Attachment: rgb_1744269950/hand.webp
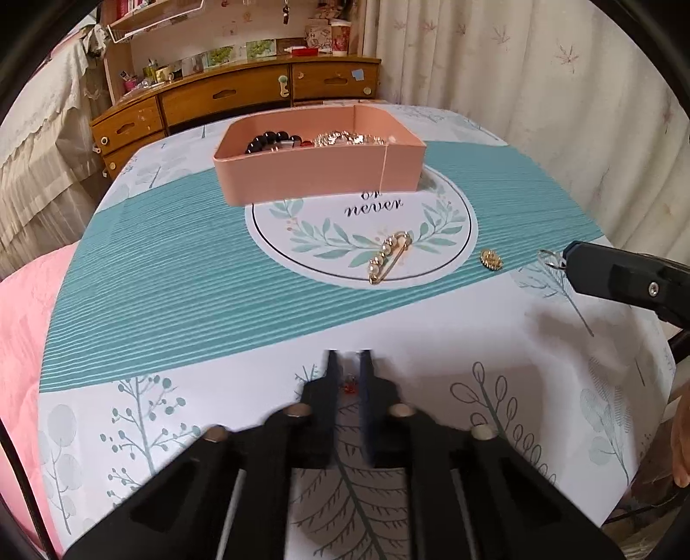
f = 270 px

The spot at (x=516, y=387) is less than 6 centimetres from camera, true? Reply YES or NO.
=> NO
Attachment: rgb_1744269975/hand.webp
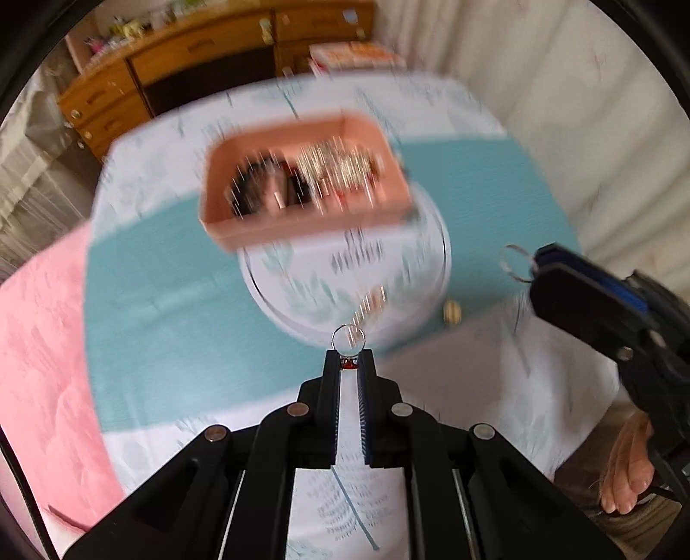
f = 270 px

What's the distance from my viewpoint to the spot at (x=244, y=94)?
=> 32.0 centimetres
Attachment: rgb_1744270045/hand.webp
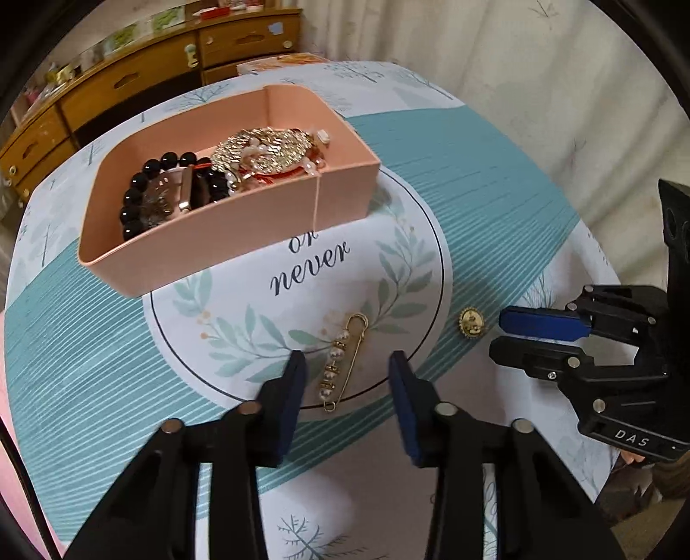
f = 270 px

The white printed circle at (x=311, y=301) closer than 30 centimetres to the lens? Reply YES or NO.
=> YES
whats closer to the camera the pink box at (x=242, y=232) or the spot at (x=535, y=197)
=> the pink box at (x=242, y=232)
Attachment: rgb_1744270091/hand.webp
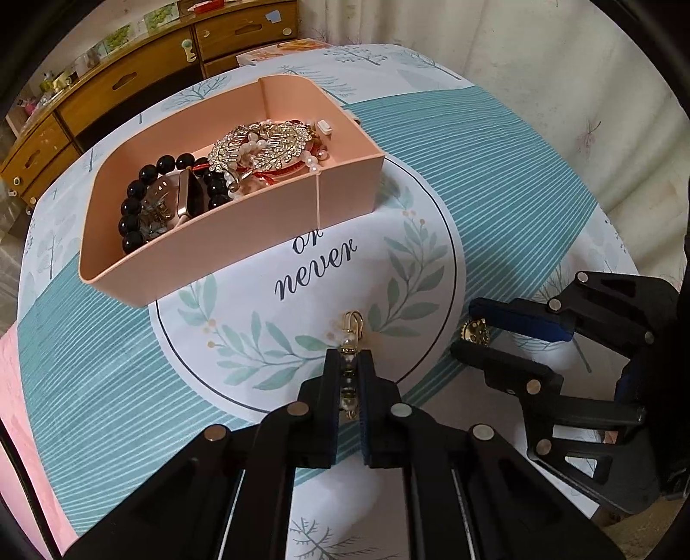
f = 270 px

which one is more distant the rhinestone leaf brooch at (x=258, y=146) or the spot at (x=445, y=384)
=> the rhinestone leaf brooch at (x=258, y=146)
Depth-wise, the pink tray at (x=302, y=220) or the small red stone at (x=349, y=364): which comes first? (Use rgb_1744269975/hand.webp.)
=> the small red stone
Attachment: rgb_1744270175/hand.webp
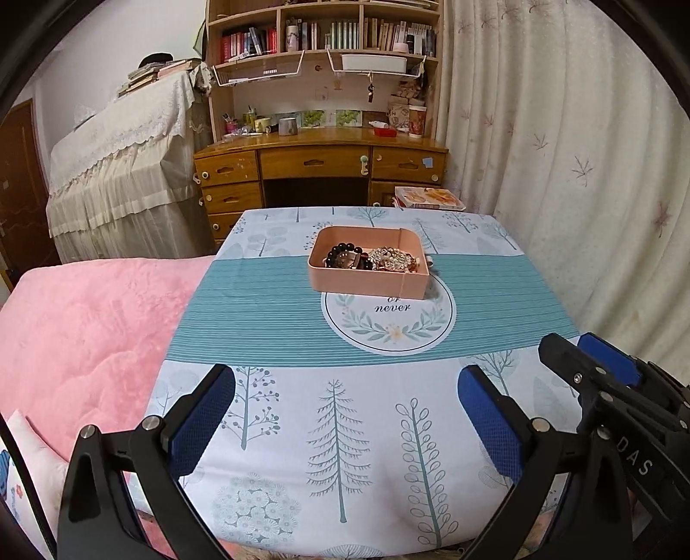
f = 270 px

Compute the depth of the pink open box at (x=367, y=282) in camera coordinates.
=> 38.8 centimetres
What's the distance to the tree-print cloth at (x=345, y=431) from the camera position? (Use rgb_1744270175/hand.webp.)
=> 25.3 centimetres
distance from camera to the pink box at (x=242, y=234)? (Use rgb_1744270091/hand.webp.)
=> 12.7 centimetres
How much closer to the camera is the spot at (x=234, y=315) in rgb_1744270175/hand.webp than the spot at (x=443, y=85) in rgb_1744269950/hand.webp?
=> 19.3 centimetres
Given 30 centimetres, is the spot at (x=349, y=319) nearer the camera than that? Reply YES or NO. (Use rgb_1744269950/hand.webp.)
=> YES
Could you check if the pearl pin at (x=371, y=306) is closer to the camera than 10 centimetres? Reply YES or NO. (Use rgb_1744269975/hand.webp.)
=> NO
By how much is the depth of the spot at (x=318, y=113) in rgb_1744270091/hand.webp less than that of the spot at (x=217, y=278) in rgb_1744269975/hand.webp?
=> 7.9 centimetres
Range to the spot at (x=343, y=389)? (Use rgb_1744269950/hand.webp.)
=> 12.7 centimetres
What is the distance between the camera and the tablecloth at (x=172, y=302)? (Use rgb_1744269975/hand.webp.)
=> 22.6 centimetres
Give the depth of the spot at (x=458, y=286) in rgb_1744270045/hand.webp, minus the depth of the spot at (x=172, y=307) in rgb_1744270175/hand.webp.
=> -38.8 centimetres
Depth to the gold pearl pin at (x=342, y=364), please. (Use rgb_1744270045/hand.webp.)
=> 13.2 centimetres
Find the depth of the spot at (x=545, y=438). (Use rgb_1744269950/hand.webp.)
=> 10.5 centimetres
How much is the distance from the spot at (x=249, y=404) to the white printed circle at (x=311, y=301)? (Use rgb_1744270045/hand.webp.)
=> 7.5 centimetres
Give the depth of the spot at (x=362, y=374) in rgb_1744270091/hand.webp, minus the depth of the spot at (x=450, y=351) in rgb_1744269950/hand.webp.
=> -3.8 centimetres
